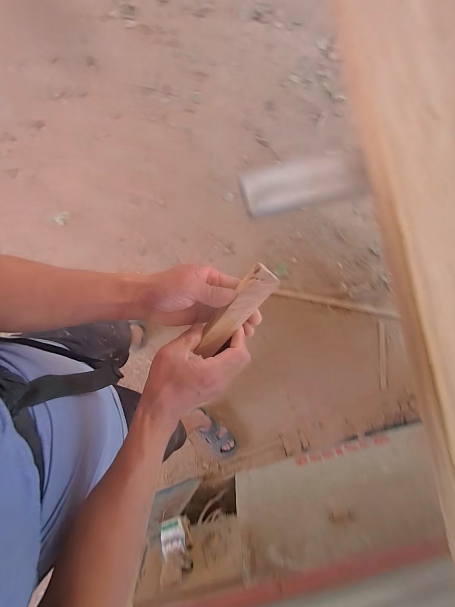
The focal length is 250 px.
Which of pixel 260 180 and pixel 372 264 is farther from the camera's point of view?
pixel 372 264

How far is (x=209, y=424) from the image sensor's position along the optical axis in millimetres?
1181

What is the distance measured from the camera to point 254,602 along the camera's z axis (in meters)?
0.550

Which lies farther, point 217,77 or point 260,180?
point 217,77

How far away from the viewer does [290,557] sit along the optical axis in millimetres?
669

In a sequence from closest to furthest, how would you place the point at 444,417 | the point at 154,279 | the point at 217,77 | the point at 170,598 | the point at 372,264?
the point at 154,279 → the point at 444,417 → the point at 170,598 → the point at 372,264 → the point at 217,77

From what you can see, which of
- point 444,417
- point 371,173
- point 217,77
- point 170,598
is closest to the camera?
point 444,417

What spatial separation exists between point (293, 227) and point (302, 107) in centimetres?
74.7

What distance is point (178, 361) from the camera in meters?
0.281

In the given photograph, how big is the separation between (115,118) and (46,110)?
40.9 centimetres

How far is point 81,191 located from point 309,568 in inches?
72.45

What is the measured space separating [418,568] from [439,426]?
1.248 ft

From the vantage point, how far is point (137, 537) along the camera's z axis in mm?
262

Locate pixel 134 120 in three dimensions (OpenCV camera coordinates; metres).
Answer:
(-0.541, -1.067, 1.442)

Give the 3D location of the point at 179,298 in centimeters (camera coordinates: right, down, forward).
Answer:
(-5.5, -0.5, 28.3)

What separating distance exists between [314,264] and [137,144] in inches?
48.10

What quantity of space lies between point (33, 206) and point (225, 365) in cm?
162.0

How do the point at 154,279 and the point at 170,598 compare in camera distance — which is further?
the point at 170,598

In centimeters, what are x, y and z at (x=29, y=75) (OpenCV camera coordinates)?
(-117.3, -134.8, 146.5)

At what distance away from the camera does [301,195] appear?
456 mm

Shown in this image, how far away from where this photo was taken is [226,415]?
1286mm

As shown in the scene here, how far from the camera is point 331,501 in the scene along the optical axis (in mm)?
845

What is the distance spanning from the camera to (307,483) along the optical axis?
964 millimetres
